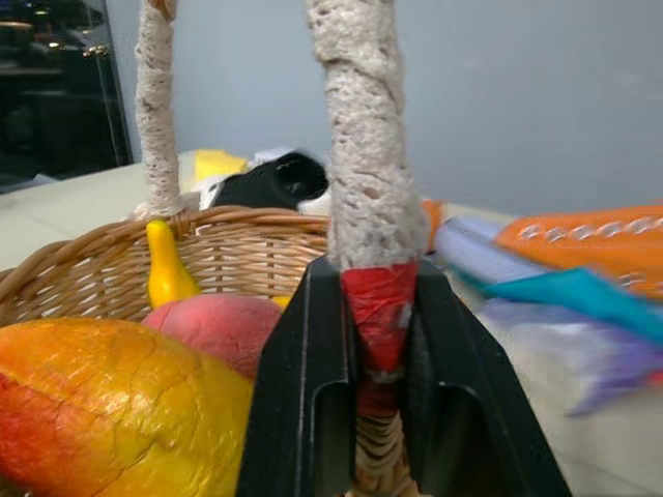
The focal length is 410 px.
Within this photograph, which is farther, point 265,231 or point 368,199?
point 265,231

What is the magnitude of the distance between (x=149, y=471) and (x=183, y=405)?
0.61 inches

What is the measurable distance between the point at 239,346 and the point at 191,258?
12.8cm

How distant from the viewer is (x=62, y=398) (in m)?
0.097

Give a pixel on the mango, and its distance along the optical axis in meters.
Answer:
[92, 414], 0.095 meters

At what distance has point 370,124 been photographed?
0.069 metres

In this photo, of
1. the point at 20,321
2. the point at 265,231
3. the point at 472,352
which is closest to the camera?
the point at 472,352

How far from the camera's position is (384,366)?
2.72 inches

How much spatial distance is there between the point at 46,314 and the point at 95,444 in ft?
0.458

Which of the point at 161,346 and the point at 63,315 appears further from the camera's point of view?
the point at 63,315

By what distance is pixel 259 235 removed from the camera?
0.937 feet

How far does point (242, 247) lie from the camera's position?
0.934 ft

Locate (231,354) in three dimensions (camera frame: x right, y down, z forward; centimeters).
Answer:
(-3.6, 4.1, 15.6)

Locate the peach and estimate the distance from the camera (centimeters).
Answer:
(212,327), 16.5 centimeters

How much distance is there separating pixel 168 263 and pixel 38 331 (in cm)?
11.5

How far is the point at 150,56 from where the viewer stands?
0.185 metres

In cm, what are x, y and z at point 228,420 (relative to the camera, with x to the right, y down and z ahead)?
(-2.5, 4.5, 10.5)

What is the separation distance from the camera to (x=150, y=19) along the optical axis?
174 millimetres

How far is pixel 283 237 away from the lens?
0.936 feet
